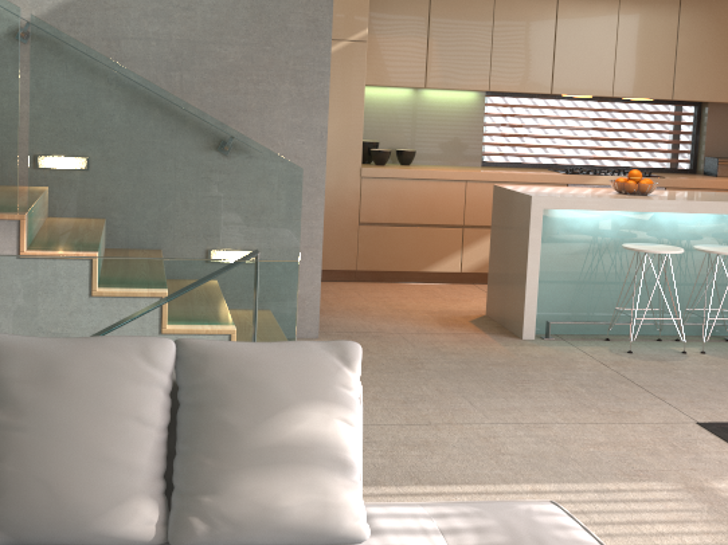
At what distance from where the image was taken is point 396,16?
921 cm

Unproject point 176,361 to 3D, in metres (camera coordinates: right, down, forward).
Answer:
(-0.46, 0.22, 2.94)

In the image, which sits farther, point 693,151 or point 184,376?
point 693,151

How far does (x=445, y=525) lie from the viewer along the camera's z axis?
309 centimetres

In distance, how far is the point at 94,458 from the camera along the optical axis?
2.78 meters

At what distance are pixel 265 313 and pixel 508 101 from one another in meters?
6.85

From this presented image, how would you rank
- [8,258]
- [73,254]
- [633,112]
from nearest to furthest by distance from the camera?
1. [8,258]
2. [73,254]
3. [633,112]

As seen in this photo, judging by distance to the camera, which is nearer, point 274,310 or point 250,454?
point 250,454

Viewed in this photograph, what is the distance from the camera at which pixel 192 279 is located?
138 inches

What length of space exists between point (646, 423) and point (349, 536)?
304 cm

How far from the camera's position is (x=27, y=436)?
2.75 meters

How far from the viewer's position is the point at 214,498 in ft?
9.30

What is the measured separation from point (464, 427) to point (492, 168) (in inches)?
185

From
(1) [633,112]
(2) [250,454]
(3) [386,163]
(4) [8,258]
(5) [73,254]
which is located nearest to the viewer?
(2) [250,454]

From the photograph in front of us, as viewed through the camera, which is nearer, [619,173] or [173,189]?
[173,189]

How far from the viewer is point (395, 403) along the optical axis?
5.76m

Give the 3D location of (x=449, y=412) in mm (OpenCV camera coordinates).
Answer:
(403, 662, 5638)

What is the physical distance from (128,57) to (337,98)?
258 centimetres

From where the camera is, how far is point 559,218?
7.50 meters

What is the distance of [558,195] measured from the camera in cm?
740

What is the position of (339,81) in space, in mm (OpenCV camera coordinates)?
(-189, -1457, 8983)

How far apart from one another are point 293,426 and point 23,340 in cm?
67

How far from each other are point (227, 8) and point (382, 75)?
2.68 meters
